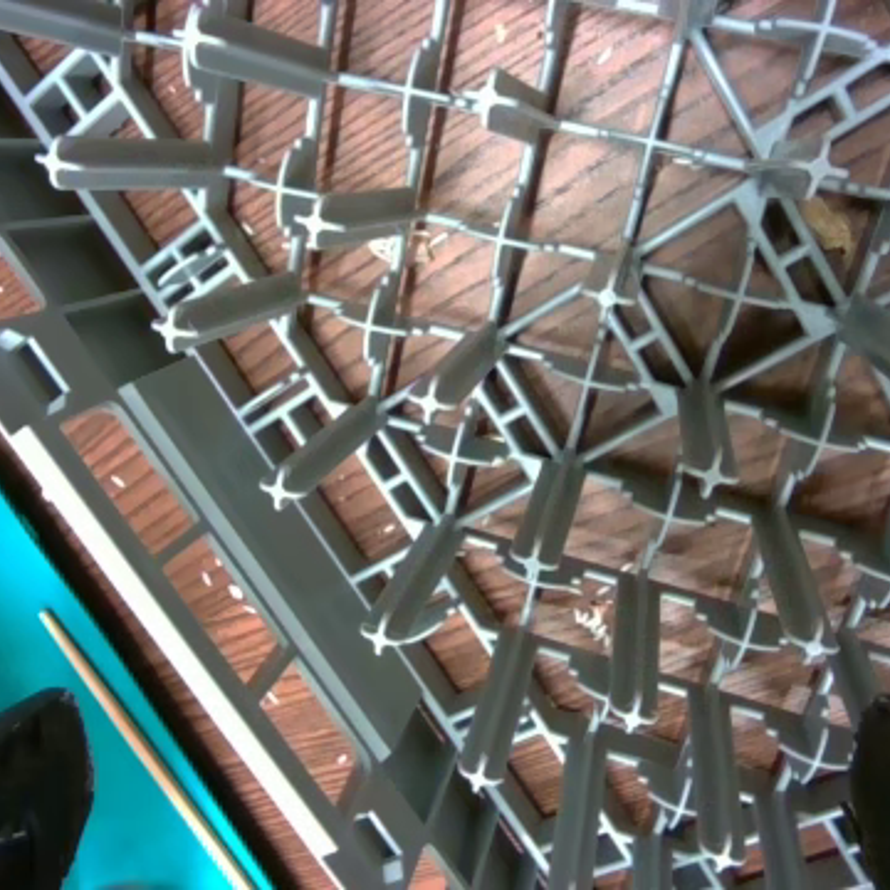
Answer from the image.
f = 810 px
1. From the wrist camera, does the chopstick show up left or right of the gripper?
left
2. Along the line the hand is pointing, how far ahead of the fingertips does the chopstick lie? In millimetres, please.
224
